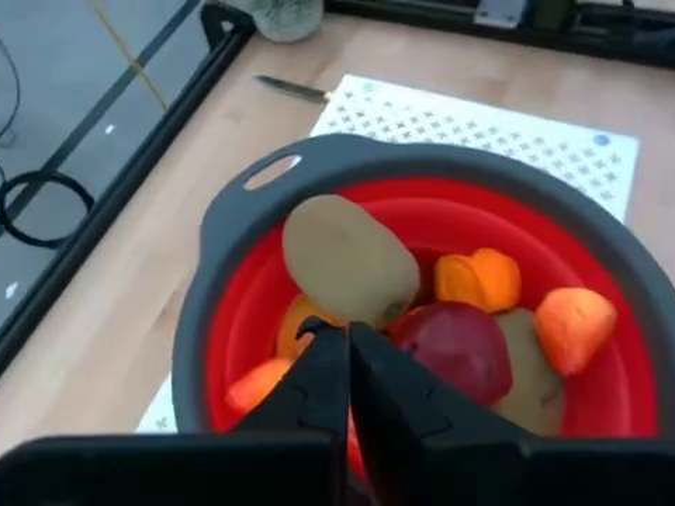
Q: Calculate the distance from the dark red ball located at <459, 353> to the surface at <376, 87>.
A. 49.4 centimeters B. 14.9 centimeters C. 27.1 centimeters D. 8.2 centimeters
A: C.
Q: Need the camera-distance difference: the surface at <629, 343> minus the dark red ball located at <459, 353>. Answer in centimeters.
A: 2.8 centimeters
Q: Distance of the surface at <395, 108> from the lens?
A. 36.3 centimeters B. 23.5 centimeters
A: A.
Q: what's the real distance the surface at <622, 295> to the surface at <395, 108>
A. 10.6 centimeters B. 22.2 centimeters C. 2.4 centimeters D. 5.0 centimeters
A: B.
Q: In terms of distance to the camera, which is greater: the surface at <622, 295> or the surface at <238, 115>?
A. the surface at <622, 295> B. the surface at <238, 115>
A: B.
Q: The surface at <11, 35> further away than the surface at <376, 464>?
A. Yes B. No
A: A.
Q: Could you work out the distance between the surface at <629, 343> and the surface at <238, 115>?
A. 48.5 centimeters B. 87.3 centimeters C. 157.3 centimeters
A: A.
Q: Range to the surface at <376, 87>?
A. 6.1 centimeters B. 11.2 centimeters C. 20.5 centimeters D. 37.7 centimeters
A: D.
